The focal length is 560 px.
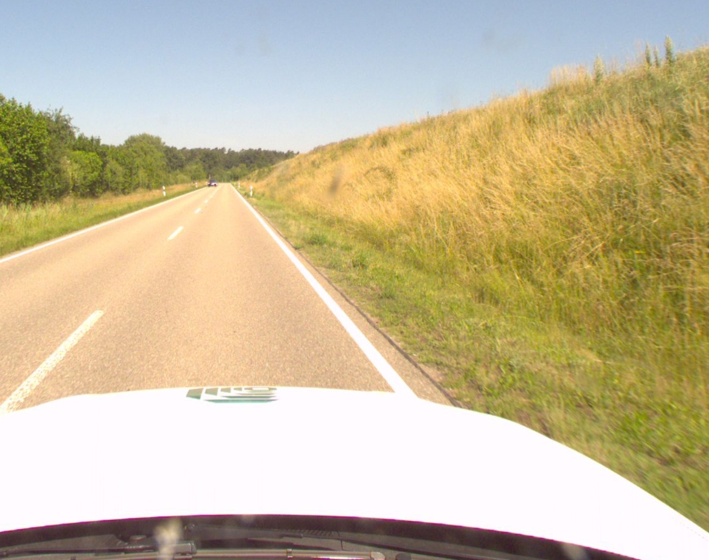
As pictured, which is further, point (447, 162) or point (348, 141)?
point (348, 141)

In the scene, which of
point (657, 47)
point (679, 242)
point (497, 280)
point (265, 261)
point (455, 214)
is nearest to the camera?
point (679, 242)

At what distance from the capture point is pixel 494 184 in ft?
38.3

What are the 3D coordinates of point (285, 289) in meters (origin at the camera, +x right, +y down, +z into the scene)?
(-0.99, 0.13, 7.77)

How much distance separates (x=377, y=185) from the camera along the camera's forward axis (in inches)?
752

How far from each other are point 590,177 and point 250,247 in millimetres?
6586

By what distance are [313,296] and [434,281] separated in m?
2.54

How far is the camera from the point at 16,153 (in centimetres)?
2846

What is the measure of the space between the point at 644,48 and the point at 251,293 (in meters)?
14.4

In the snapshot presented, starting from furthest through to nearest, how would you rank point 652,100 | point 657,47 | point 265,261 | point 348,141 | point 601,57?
1. point 348,141
2. point 601,57
3. point 657,47
4. point 652,100
5. point 265,261

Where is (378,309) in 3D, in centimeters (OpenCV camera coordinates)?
(20, 31, 677)

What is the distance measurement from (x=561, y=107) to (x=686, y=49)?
2.80 metres

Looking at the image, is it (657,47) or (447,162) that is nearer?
(657,47)

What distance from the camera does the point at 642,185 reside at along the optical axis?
8374 mm

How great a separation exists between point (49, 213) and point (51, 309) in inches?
629

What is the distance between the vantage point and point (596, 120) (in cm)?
1112

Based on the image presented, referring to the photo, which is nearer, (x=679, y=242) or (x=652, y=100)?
(x=679, y=242)

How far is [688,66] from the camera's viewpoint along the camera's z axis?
42.6 ft

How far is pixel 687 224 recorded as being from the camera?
7684mm

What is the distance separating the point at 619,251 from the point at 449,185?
17.9ft

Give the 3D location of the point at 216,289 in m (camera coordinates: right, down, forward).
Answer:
(-1.95, 0.15, 7.73)

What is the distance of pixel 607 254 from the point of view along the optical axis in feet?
23.3

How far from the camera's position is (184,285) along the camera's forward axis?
7.81 metres
